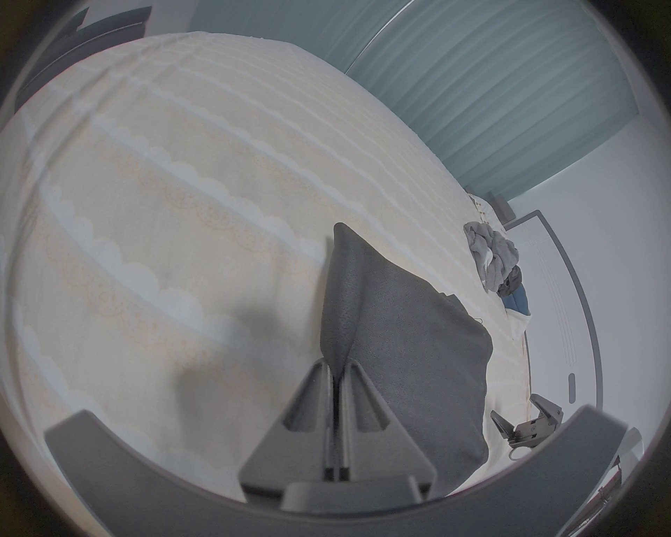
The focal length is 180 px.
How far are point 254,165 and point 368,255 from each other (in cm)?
12.4

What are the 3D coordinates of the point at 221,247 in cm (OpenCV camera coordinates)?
(-6.8, -1.3, 9.9)

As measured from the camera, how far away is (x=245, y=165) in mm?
130

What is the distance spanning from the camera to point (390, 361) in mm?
132

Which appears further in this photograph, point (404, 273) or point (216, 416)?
point (404, 273)

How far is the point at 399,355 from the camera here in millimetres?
140

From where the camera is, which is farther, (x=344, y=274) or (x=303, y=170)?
(x=303, y=170)

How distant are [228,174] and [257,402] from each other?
154 millimetres

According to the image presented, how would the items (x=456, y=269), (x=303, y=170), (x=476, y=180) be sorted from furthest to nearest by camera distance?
(x=476, y=180)
(x=456, y=269)
(x=303, y=170)

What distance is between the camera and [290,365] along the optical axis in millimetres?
96

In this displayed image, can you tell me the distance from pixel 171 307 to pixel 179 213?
5.9 cm

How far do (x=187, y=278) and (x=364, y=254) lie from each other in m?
0.122

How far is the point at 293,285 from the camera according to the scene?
0.385ft

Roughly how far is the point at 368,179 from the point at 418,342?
0.209 m

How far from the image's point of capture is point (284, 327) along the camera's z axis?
103 mm

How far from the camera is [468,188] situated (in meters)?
1.319

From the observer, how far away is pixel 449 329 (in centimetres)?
19.8

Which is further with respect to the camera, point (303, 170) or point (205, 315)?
point (303, 170)

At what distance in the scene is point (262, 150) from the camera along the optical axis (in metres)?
0.145

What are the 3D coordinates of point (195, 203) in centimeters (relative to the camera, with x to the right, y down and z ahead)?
(-9.1, -4.3, 9.7)

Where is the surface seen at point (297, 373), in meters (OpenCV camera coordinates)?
(-0.021, 0.061, 0.097)

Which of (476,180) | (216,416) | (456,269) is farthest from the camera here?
(476,180)

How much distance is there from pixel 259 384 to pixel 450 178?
1.154 m
